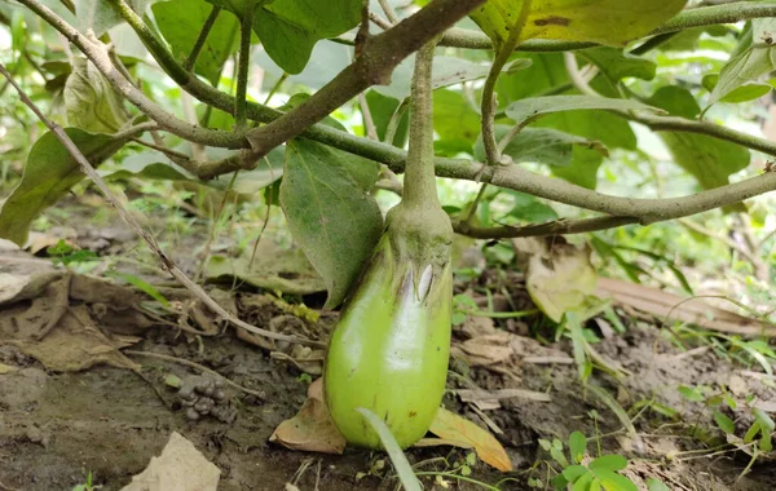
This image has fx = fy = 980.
What's the grasp width for the large green leaf at (330,213) in cm? Number only.

4.8

Length of the eggplant stem at (422,135) in cm? Number only.

8.3

What gripper opening do I need for the thin twig at (195,366) in cm? Number only.

0.3

How far away does the large green leaf at (330,213) sit from the point where this was shot in cm? Number only.

52.7

Which lies at a shorter distance from the camera: the eggplant stem at (422,135) or the thin twig at (195,366)?

eggplant stem

Give me the range from the camera to the green leaf at (177,173). Answer in cm. Number only.

62.0

